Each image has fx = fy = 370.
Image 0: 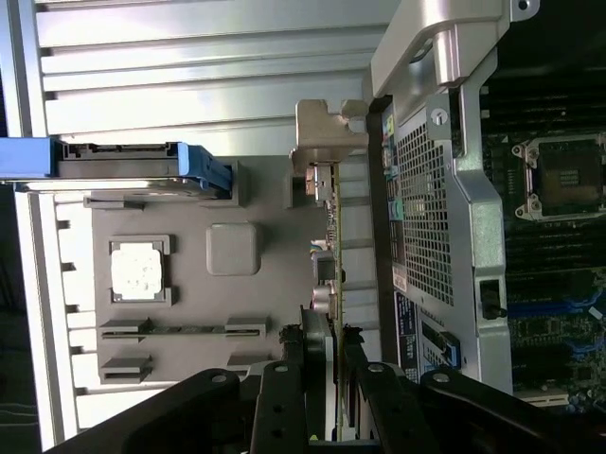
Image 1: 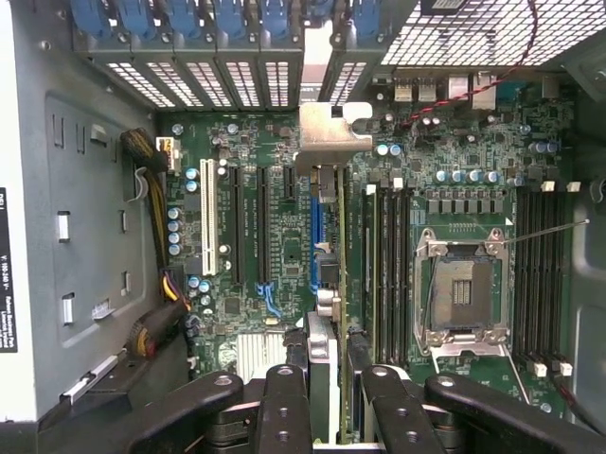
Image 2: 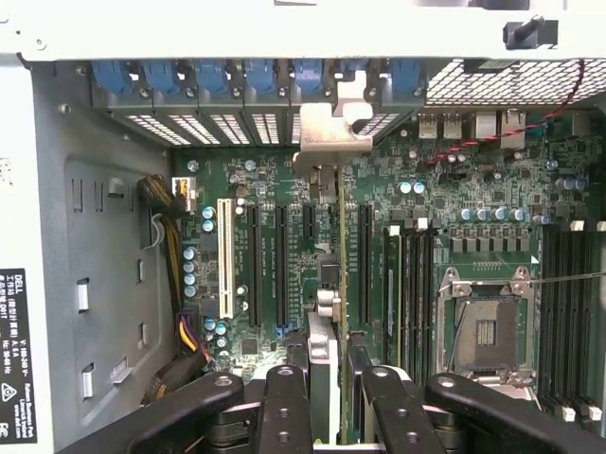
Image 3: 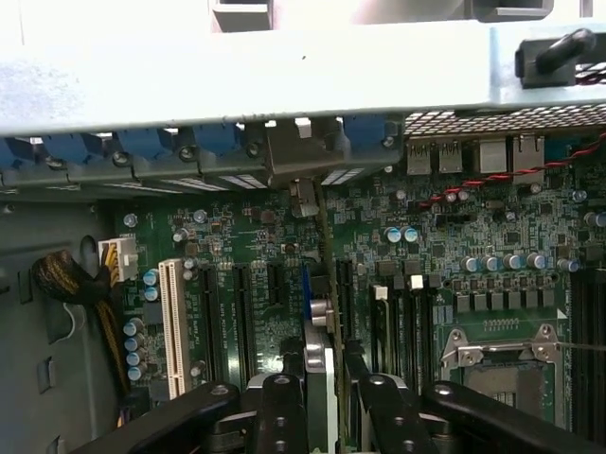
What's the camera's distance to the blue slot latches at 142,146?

approx. 10.2 cm

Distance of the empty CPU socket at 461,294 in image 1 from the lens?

approx. 29.6 cm

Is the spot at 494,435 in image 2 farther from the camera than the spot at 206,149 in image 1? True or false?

false

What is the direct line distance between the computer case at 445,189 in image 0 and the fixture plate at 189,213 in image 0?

approx. 22.6 cm

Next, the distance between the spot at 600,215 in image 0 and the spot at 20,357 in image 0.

approx. 150.4 cm

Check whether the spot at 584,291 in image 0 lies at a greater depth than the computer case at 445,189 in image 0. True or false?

true

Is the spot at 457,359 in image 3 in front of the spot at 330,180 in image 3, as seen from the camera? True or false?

false

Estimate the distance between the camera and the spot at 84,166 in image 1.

approx. 18.6 cm

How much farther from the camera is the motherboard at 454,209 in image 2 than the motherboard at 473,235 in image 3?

5.7 cm

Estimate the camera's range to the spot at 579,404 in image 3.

approx. 23.0 cm

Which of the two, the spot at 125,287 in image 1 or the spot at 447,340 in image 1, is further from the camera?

the spot at 447,340 in image 1

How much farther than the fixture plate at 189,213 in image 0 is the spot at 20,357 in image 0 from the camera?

approx. 83.8 cm

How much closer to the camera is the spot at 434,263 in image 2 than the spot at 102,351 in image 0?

6.0 cm

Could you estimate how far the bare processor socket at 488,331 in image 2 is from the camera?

approx. 28.5 cm

